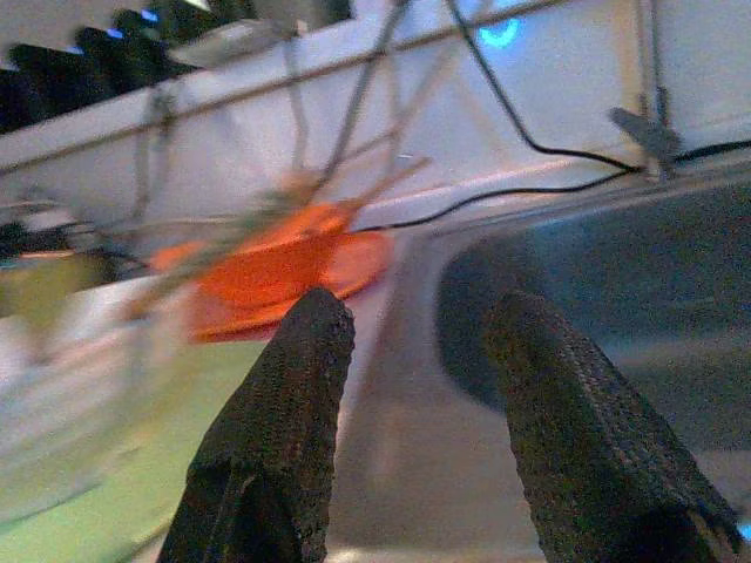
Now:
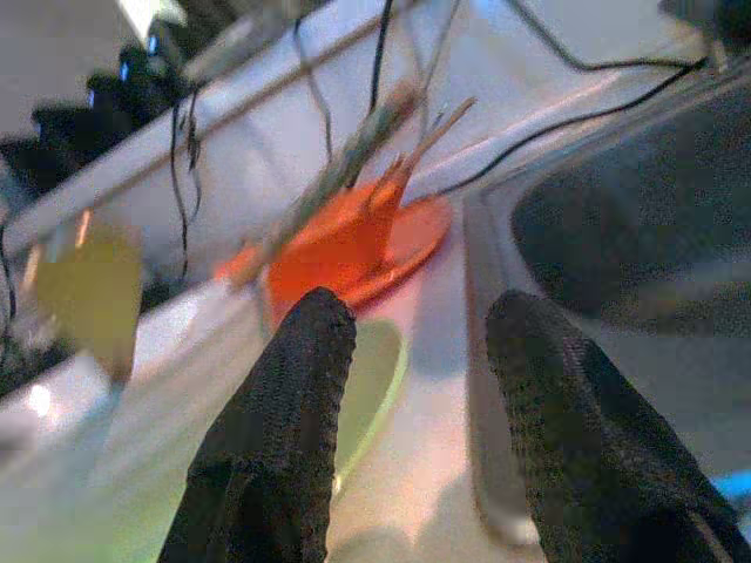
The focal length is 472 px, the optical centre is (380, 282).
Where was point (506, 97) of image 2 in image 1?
[470, 154]
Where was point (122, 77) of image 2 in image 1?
[111, 39]
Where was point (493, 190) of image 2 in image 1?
[438, 236]
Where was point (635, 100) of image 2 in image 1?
[580, 185]
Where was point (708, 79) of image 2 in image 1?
[643, 184]
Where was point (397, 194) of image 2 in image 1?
[345, 223]
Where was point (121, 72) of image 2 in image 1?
[111, 33]
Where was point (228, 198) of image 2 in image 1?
[190, 183]
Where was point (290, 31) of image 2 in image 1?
[285, 44]
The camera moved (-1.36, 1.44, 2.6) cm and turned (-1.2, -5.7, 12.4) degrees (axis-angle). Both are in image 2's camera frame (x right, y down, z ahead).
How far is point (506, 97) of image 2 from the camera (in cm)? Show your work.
In image 1: (470, 154)
Lens distortion: small
With the camera's turn undone = (470, 154) rotated by (1.2, 5.7, -12.4) degrees = (488, 119)
Parallax in y = 119 - 97 = 22 px
Pixels from centre = 119 - 282 = -163 px
Depth = (focal length × move down - pixels from centre × move ahead) / parallax = (472 × 1.44 - (-163) × 2.6) / 22 = (679.68 - (-423.8)) / 22 = 1103.48 / 22 = 50.2 cm
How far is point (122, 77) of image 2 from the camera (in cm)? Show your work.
In image 1: (111, 39)
Lens distortion: small
With the camera's turn undone = (111, 39) rotated by (1.2, 5.7, -12.4) degrees = (124, 96)
Parallax in y = 96 - 77 = 19 px
Pixels from centre = 96 - 282 = -186 px
Depth = (focal length × move down - pixels from centre × move ahead) / parallax = (472 × 1.44 - (-186) × 2.6) / 19 = (679.68 - (-483.6)) / 19 = 1163.28 / 19 = 61.2 cm
